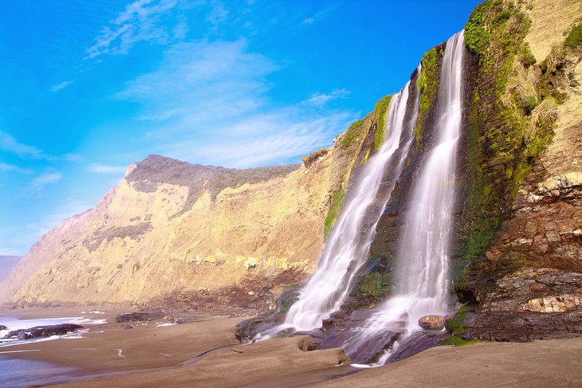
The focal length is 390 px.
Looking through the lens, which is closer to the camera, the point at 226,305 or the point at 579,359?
the point at 579,359

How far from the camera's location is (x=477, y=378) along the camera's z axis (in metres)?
5.18

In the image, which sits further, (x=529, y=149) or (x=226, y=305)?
(x=226, y=305)

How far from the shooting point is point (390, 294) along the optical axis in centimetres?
1299

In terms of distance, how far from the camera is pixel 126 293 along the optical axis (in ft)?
153

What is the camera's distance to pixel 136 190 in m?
78.2

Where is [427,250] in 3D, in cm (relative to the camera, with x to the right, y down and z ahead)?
(469, 194, 1324)

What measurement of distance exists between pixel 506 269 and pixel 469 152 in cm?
599

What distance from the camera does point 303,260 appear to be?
27766 mm

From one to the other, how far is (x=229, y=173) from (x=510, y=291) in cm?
5972

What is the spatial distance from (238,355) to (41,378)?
5.56 meters

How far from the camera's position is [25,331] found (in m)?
22.7

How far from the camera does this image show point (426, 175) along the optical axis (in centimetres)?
1536

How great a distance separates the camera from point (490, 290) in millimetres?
8852

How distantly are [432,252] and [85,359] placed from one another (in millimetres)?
12606

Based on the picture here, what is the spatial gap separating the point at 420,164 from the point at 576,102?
6.19 metres

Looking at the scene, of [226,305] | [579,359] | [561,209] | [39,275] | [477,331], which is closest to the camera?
[579,359]

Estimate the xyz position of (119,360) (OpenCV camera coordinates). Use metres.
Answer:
(-5.71, 5.54, 12.82)

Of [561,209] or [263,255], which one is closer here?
[561,209]

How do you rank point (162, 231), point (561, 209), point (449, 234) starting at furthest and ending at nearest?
point (162, 231)
point (449, 234)
point (561, 209)

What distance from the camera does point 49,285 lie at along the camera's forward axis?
60844 mm

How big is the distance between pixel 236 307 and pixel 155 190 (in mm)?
54755

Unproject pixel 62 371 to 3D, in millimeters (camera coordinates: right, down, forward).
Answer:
(-6913, 5381, 11680)
